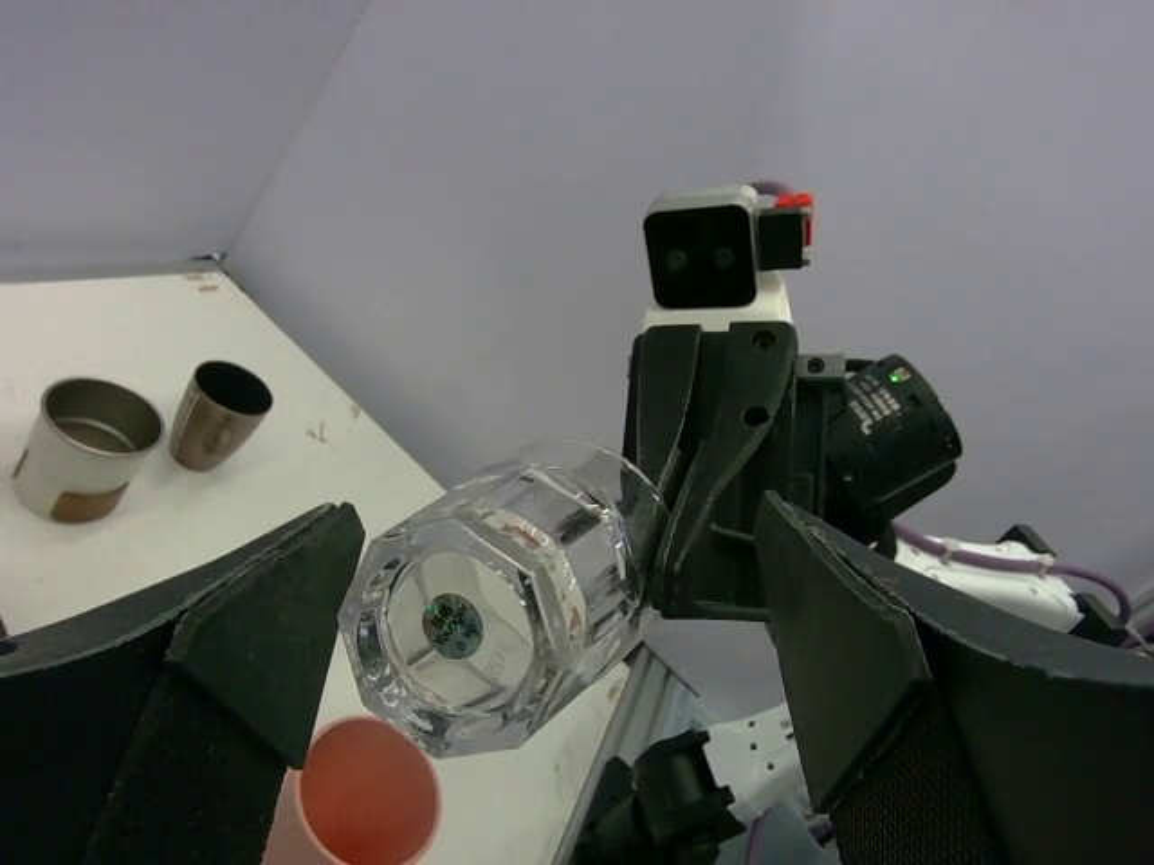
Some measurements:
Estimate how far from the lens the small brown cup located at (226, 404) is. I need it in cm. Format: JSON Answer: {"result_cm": 60.8}
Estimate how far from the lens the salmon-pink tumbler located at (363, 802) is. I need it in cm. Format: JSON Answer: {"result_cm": 42.8}
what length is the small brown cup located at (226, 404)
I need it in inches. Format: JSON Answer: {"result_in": 3.8}
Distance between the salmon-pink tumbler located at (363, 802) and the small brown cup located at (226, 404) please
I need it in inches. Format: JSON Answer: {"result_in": 14.1}
